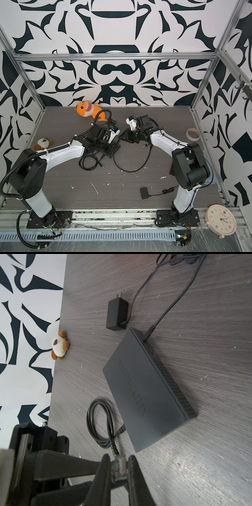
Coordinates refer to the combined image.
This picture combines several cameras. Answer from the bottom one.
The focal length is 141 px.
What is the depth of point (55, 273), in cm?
57.7
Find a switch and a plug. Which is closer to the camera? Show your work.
Switch: at (146, 393), depth ≈ 20.6 cm
Plug: at (119, 469), depth ≈ 8.6 cm
Compare the depths: 8.6 < 20.6
Answer: plug
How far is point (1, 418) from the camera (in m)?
0.590
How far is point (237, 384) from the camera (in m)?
0.149
